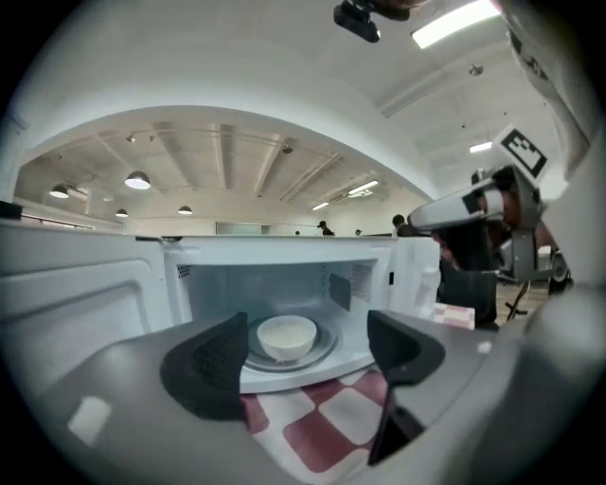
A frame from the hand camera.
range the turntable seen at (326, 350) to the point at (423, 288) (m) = 0.22
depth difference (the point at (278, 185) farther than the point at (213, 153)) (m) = 2.33
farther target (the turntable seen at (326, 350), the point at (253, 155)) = point at (253, 155)
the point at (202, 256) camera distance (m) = 0.14
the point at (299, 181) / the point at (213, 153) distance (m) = 3.09
